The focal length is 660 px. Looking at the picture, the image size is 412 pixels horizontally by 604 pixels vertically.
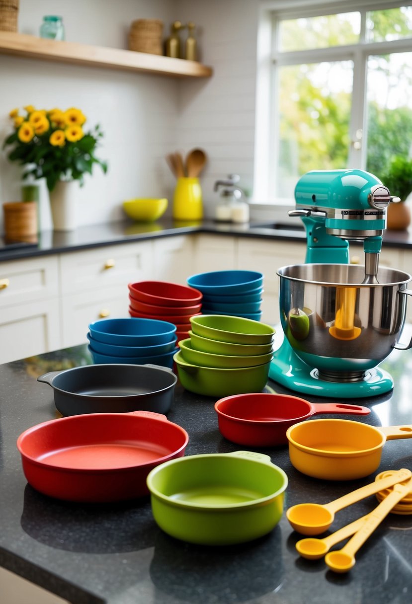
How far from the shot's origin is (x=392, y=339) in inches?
48.3

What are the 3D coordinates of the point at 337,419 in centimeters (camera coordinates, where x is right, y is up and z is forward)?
(21, -18, 103)

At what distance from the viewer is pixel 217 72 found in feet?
13.3

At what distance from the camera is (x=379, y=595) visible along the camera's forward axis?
0.66m

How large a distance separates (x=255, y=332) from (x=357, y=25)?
2925mm

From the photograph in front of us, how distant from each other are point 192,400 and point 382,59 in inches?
119

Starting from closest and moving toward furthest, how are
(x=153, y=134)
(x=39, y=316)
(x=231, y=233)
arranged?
(x=39, y=316), (x=231, y=233), (x=153, y=134)

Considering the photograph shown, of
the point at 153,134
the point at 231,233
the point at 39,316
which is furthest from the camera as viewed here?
the point at 153,134

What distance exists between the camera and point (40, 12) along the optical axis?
10.9 feet

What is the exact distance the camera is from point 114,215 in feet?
13.0

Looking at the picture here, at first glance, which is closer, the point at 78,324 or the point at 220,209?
the point at 78,324

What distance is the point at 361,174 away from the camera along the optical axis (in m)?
1.27

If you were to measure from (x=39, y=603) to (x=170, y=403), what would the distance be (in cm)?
46

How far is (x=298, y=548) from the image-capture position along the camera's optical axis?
0.73 metres

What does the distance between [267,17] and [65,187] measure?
1.66 m

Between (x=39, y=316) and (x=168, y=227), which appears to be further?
(x=168, y=227)

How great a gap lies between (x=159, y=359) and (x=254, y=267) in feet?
7.13

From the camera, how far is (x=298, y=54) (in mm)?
3869

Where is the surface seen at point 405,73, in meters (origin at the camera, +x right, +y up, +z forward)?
(1.08, 1.24, 3.57)

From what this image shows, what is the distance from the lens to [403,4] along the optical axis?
348 centimetres

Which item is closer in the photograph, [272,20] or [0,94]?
[0,94]

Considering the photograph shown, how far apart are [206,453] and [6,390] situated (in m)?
0.48

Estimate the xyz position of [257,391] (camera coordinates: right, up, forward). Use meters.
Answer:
(0.09, -0.17, 1.21)
